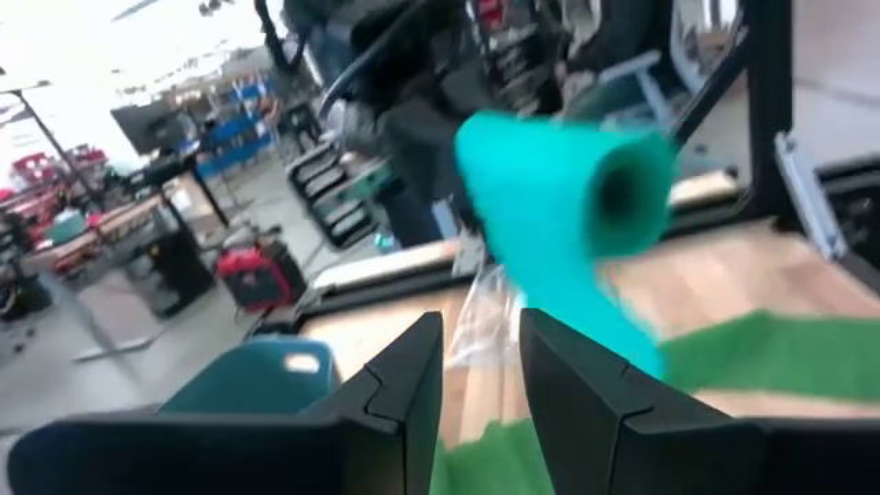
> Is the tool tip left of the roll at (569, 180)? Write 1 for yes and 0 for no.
1
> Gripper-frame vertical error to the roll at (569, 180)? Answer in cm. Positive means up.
3.0
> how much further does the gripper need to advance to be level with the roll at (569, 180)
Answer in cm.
3.4
